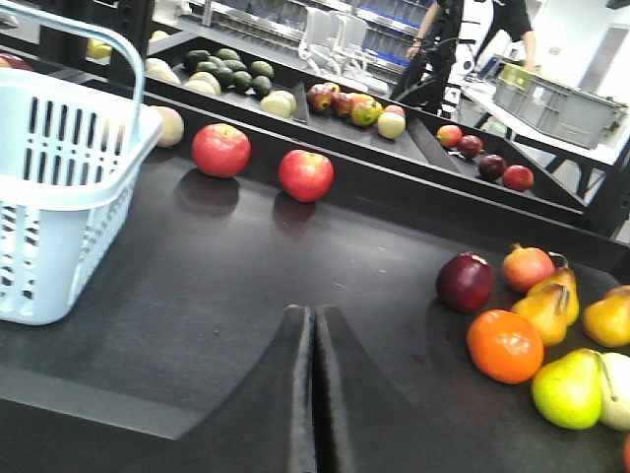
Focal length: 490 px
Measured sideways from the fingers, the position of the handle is 199 millimeters to the left.
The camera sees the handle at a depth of 409 millimeters.
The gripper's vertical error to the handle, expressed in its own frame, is 76 millimeters up.
